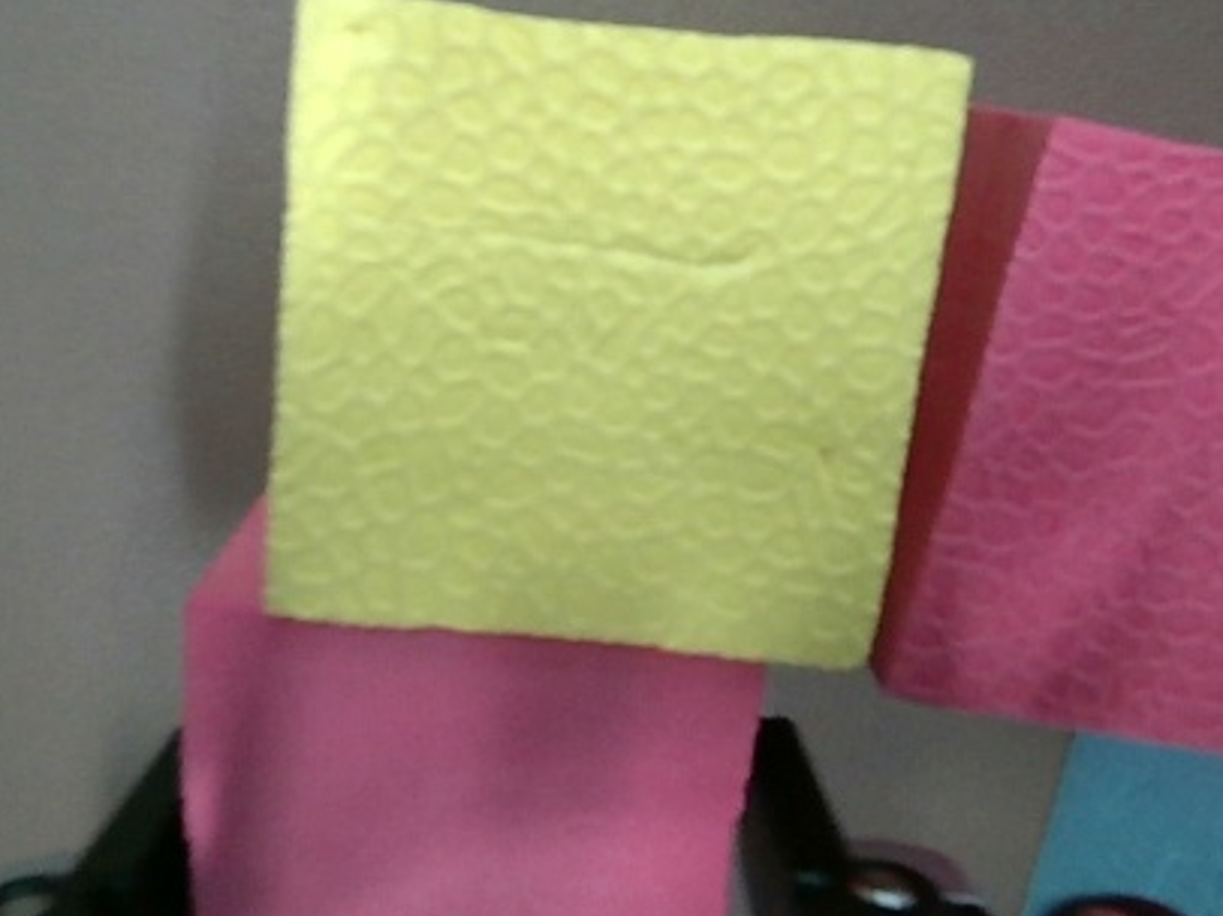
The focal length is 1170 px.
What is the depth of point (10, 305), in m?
0.170
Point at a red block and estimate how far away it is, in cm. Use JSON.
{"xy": [1188, 480], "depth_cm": 11.1}
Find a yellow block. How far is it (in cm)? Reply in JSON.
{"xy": [603, 390], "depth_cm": 10.5}
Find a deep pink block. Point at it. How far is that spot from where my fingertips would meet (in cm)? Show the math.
Where the fingertips would meet: pixel (487, 757), depth ≈ 16.4 cm
Deep pink block: pixel (468, 842), depth ≈ 12.3 cm
Ahead = object depth - fingertip depth = 12.3 - 16.4 = -4.1 cm
Right of the fingertips ≈ 0.1 cm
Down from the fingertips ≈ -0.6 cm
Distance = √(ahead² + right² + down²) = √((-4.1)² + 0.1² + (-0.6)²) = 4.1 cm
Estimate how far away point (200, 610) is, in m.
0.116
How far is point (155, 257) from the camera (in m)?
0.169
